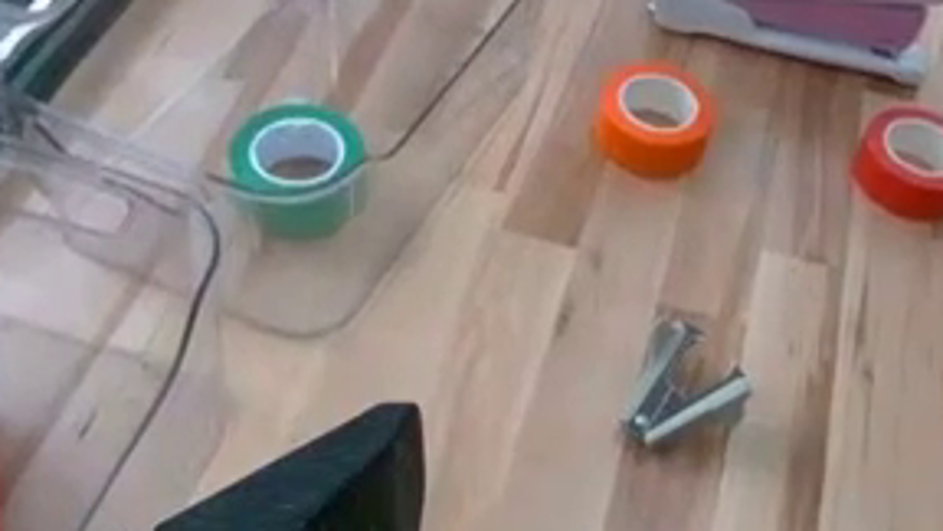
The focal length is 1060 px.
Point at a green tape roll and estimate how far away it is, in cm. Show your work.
Pixel: (293, 155)
Endpoints: (297, 103), (297, 237)
Apparent size = 237 − 103 = 134 px
Physical size ≈ 6.2 cm
Distance from the camera = focal length × physical size / apparent size = 1060 × 6.2 / 134 = 49.0 cm
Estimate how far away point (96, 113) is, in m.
0.523
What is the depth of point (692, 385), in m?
0.481
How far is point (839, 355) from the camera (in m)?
0.503
